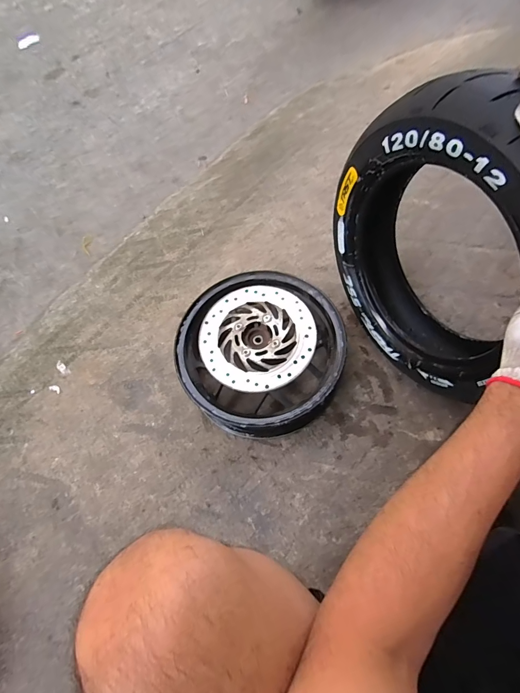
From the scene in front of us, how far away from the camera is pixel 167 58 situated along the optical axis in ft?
4.874

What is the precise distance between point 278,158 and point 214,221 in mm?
313

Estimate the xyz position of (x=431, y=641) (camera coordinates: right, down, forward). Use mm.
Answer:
(119, 205, 239)

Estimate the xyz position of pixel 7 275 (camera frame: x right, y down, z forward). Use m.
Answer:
(-0.784, -0.220, 1.100)

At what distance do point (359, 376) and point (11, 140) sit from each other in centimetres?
153.2

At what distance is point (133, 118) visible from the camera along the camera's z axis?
1358 mm

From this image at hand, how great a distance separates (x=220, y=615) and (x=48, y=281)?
44.87 inches

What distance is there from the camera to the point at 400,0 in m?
1.708

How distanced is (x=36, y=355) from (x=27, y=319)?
0.160m

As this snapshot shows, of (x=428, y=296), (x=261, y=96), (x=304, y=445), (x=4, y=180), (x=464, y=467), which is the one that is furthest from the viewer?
(x=261, y=96)

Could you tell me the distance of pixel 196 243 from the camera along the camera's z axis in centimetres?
102.1

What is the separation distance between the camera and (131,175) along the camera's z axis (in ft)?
4.050

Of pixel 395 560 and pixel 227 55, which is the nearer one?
pixel 395 560

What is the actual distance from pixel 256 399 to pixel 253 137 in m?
1.009

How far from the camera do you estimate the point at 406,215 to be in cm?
93.0

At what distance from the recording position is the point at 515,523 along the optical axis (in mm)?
540

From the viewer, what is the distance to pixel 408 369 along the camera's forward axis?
656mm

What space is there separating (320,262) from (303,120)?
2.226 ft

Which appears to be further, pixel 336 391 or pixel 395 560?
pixel 336 391

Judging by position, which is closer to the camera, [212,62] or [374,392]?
[374,392]

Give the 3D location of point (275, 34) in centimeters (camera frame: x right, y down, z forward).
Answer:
(7.0, -139.6, 160.4)

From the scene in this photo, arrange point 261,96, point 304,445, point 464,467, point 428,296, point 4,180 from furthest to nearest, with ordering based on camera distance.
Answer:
point 261,96
point 4,180
point 428,296
point 304,445
point 464,467

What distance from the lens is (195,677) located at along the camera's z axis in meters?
0.187
